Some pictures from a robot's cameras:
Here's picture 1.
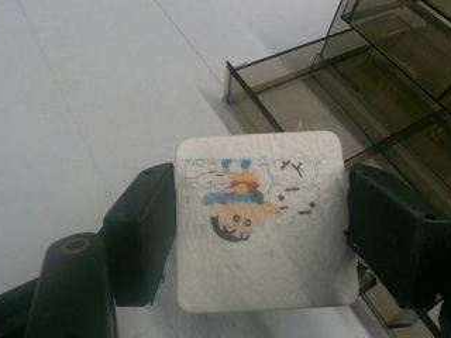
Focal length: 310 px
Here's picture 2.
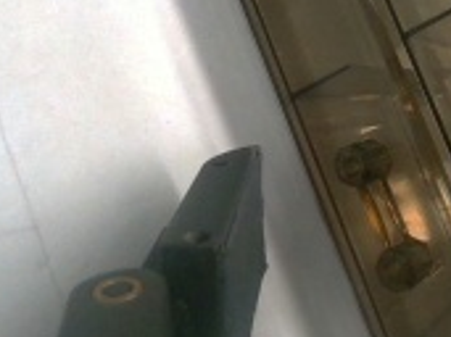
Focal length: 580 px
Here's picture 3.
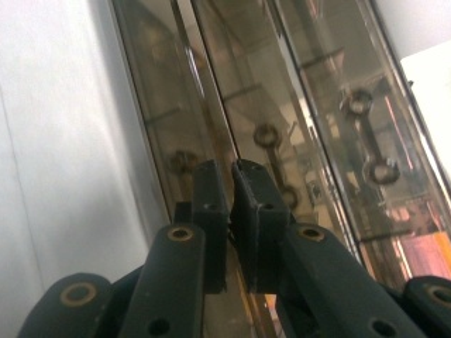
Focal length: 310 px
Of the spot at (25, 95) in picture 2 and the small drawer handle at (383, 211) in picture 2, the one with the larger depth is the small drawer handle at (383, 211) in picture 2.
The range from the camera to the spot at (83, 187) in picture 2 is 3.9 inches.
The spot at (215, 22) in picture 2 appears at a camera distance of 5.6 inches.
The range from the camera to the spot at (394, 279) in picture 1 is 2.7 inches.
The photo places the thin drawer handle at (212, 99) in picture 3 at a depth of 5.3 inches.
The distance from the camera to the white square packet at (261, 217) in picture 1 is 3.4 inches.
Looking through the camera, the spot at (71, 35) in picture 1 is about 8.4 inches away.
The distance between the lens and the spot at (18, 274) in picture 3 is 2.7 inches.
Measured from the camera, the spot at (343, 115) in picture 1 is 7.7 inches away.
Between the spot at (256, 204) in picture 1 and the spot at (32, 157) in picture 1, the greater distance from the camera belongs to the spot at (32, 157) in picture 1.
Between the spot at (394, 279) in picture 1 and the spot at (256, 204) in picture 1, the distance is 1.5 inches.
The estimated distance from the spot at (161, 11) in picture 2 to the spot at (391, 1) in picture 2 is 2.0 inches.
